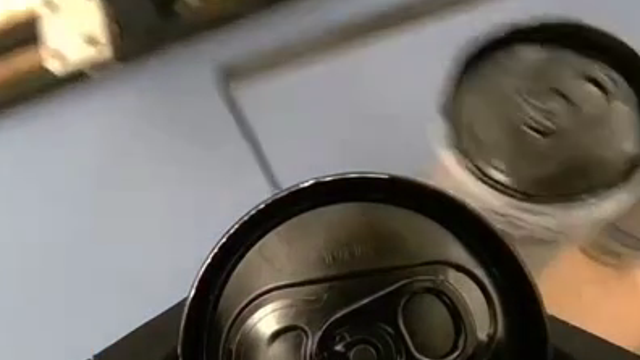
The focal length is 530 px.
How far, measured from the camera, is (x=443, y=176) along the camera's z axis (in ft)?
0.452

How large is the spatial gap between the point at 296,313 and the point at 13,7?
1.617 feet

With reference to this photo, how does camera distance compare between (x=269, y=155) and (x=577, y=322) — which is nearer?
(x=577, y=322)

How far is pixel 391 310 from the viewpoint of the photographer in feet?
0.269

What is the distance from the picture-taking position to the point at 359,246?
0.086m

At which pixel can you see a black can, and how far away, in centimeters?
(361, 344), 8.0 centimeters

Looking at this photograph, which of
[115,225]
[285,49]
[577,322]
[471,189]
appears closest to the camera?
[471,189]

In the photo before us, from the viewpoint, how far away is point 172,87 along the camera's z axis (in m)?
0.412

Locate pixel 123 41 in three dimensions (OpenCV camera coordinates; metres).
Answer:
(-0.155, -0.109, 0.417)

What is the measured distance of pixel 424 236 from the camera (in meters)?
0.087

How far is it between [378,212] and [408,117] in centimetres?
29.6

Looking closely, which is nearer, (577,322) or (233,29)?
(577,322)

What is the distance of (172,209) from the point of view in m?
0.369

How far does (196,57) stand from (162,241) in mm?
153

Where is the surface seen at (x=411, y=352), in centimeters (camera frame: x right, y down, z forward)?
(1.4, 2.7, 8.0)

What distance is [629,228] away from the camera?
0.225 metres

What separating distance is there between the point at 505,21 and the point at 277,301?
36.9cm

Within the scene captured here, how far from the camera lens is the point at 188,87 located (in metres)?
0.410
